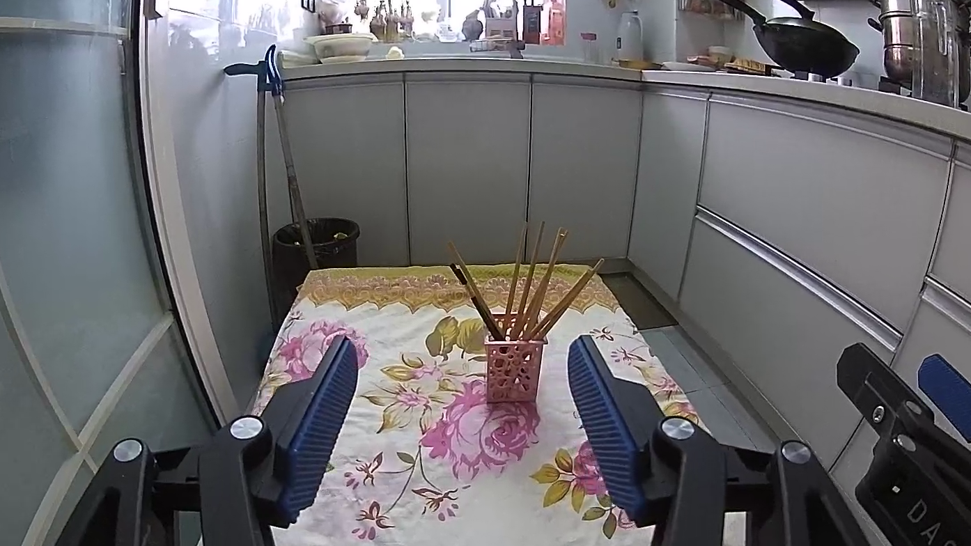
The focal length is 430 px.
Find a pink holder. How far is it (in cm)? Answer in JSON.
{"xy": [513, 365], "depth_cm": 52.2}
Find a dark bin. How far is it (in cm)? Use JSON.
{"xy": [339, 243], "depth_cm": 113.2}
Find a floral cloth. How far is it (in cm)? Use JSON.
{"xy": [463, 544], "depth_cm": 33.5}
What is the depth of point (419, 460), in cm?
44.3
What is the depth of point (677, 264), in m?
1.208
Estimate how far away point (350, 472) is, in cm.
41.5
